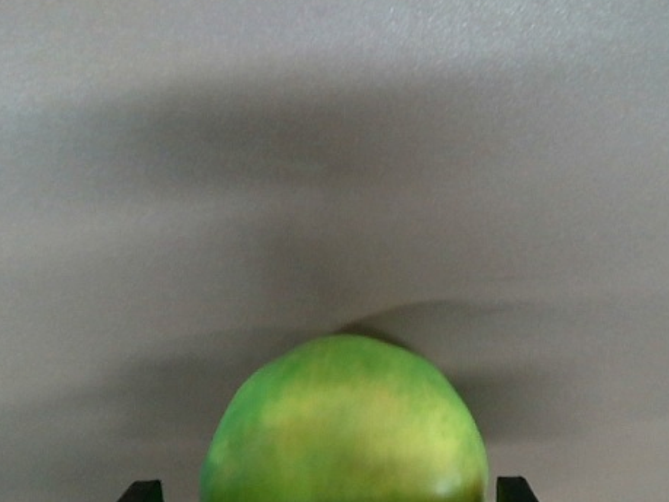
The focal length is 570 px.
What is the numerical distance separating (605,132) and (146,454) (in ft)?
0.629

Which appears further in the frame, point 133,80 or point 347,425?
point 133,80

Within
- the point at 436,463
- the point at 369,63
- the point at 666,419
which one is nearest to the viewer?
the point at 436,463

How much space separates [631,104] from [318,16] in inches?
3.56

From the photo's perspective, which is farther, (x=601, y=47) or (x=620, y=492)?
(x=620, y=492)

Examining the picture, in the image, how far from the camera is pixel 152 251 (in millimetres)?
185

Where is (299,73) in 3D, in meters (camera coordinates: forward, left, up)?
(0.163, 0.010, 0.050)

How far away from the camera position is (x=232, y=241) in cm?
18.1

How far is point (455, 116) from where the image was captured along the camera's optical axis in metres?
0.161

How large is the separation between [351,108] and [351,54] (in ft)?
0.047

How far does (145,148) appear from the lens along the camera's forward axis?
17.4cm

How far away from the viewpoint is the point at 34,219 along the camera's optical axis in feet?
0.610

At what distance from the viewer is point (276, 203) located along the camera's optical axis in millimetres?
175

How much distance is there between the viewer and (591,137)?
0.159 meters

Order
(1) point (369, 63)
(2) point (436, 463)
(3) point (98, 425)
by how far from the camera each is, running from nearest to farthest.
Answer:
1. (2) point (436, 463)
2. (1) point (369, 63)
3. (3) point (98, 425)

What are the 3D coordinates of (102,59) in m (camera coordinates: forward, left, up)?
(0.168, 0.066, 0.055)

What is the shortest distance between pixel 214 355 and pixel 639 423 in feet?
0.487

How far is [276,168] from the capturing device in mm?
172

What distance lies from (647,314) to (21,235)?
203mm

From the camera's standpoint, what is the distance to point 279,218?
17.7 centimetres

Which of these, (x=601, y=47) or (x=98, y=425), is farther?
(x=98, y=425)

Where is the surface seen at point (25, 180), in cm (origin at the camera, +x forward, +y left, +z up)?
(18.2, 9.6, 2.2)

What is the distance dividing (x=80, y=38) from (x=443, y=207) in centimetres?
11.5
